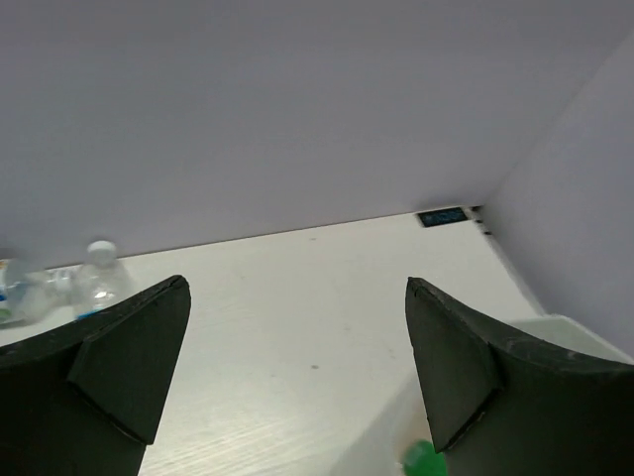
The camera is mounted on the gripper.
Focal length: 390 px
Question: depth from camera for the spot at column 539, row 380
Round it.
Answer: around 0.06 m

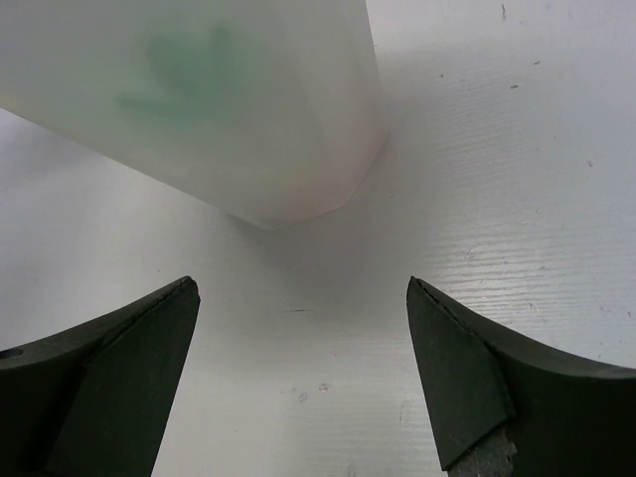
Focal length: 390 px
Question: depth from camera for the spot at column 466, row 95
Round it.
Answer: around 0.27 m

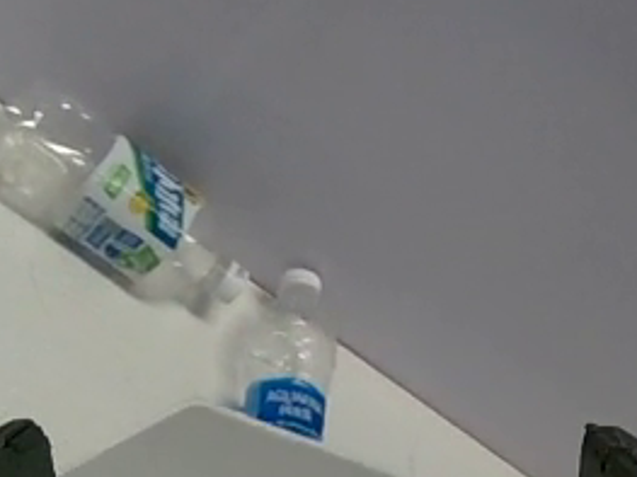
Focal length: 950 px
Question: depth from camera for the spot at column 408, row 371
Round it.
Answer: around 0.77 m

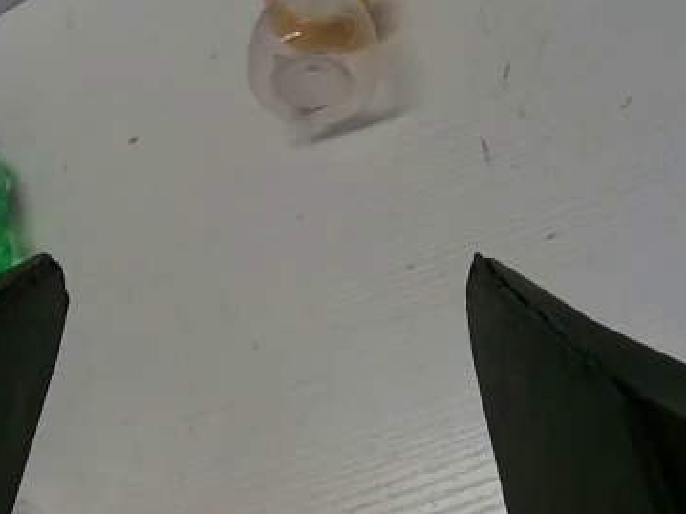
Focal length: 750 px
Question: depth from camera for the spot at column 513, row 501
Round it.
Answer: around 0.13 m

